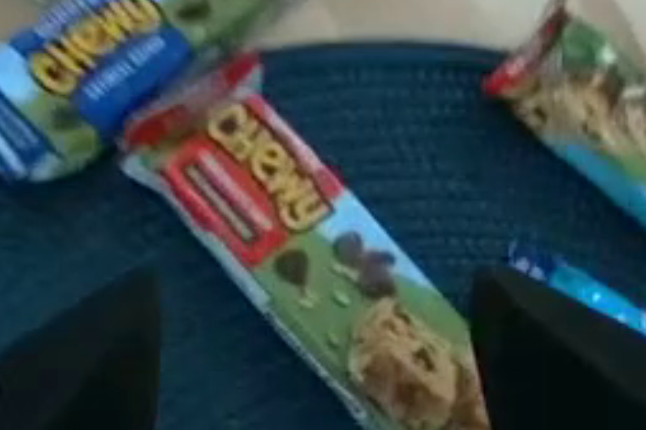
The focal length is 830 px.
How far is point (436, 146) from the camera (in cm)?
21.0
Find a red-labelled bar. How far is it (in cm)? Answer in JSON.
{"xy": [357, 296], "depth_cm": 17.8}
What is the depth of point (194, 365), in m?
0.181
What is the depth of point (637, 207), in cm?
20.5
